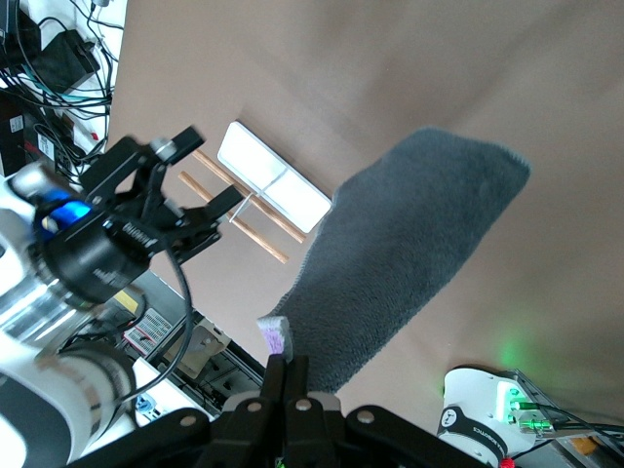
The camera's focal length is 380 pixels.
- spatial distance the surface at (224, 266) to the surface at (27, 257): 67.4 cm.
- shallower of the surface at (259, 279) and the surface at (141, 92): The surface at (141, 92).
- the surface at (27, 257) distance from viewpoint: 30.3 cm.
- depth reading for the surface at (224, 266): 97.5 cm.
